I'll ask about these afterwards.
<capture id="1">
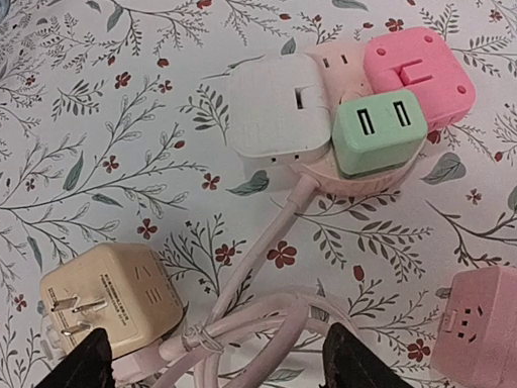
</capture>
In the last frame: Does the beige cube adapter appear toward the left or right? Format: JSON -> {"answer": "left"}
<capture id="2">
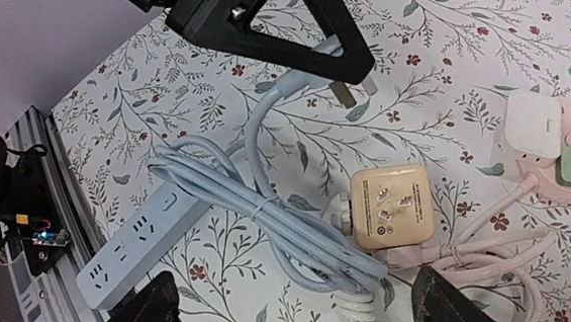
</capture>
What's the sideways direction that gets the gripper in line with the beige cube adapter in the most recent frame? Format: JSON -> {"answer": "right"}
